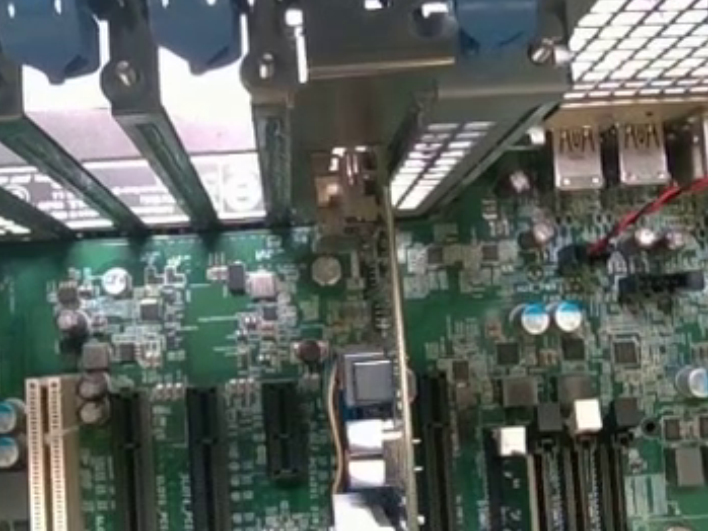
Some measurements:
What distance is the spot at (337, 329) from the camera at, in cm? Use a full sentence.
In camera coordinates, the spot at (337, 329) has a depth of 22.4 cm.
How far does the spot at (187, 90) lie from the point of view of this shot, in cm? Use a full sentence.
From the lens, the spot at (187, 90) is about 11.8 cm away.
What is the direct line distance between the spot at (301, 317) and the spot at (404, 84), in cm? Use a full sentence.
Measured in 3D, the distance from the spot at (301, 317) to the spot at (404, 84) is 11.3 cm.
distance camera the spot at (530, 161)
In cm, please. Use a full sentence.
From where the picture was taken, the spot at (530, 161) is about 22.6 cm away.
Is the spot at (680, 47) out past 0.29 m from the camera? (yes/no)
no
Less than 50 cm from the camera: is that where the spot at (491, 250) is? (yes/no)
yes
